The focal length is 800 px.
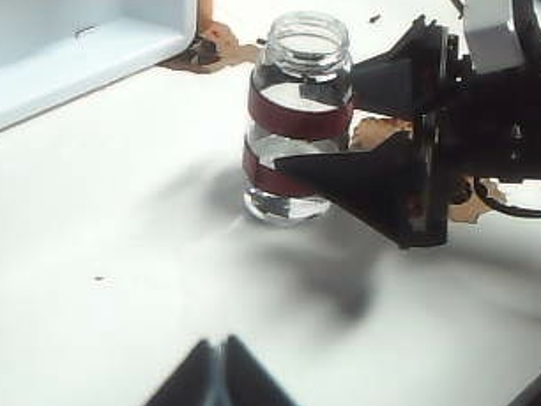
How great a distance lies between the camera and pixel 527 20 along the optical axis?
398 mm

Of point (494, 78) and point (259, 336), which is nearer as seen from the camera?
point (494, 78)

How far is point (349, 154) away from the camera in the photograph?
1.491 ft

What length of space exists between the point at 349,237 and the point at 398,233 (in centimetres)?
9.2

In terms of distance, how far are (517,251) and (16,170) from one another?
13.31 inches

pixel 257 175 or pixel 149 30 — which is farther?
pixel 149 30

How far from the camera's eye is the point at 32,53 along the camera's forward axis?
2.003 feet

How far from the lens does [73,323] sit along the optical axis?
46.0 centimetres

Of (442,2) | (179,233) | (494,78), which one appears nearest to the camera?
(494,78)

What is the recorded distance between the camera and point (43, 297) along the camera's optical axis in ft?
1.55

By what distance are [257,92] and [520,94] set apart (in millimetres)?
144

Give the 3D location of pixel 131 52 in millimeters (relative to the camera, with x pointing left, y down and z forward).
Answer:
(110, -120, 623)

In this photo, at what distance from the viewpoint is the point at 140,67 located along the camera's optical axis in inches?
24.89

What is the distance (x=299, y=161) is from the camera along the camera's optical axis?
47.2cm

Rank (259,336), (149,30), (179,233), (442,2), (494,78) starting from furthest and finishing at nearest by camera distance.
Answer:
1. (442,2)
2. (149,30)
3. (179,233)
4. (259,336)
5. (494,78)

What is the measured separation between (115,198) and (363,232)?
166mm

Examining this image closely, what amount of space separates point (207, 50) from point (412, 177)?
0.29m

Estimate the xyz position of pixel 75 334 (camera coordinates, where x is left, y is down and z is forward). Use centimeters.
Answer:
(11.2, 7.5, 45.5)

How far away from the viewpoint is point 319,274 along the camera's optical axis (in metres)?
0.50

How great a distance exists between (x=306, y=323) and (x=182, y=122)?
19.8cm

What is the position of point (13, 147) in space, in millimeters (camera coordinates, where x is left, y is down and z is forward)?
(184, -40, 562)

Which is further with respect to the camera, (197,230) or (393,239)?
(197,230)

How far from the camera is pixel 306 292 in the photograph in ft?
1.61
